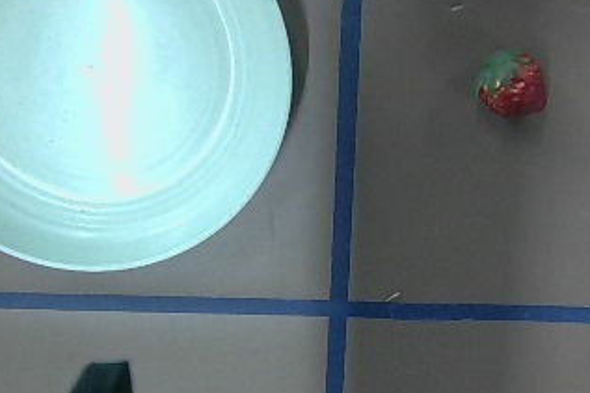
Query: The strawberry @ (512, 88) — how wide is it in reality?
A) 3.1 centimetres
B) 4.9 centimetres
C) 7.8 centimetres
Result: A
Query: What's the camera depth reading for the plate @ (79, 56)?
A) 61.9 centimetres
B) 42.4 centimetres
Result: B
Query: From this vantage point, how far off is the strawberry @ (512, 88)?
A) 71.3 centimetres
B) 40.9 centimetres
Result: B
